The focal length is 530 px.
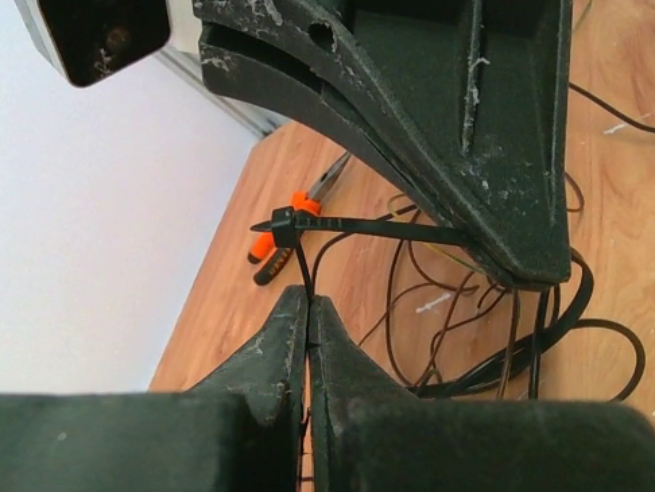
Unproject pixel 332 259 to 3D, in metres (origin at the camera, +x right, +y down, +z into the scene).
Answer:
(0.004, 0.011, 0.450)

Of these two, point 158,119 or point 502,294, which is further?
point 158,119

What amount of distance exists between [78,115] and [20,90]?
2.77 inches

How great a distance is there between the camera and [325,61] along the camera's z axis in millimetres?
137

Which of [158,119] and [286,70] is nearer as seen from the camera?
[286,70]

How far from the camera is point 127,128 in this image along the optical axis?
2.309ft

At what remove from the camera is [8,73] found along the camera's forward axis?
61.8 cm

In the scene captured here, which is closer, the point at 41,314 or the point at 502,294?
the point at 502,294

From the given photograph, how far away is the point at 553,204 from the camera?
12.4cm

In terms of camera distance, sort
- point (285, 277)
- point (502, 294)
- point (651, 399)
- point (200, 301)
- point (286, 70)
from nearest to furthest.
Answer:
point (286, 70) → point (651, 399) → point (502, 294) → point (285, 277) → point (200, 301)

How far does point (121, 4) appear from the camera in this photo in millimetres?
163

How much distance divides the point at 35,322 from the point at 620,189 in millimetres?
559

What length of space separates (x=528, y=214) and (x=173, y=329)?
0.598 m

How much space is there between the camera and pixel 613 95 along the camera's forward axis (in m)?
0.309

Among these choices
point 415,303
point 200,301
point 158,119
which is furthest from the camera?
point 158,119

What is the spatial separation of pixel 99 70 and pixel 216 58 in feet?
0.149

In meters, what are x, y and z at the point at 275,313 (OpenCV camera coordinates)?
(-0.012, 0.016, 0.123)

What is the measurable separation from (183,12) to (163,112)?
0.612 metres

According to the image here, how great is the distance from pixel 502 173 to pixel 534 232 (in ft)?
0.053

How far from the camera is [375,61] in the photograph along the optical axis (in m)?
0.138

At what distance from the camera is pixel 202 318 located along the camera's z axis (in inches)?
23.37

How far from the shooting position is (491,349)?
0.277 m

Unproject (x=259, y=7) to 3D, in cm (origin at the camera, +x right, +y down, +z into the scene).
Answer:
(-1.8, -6.2, 13.5)
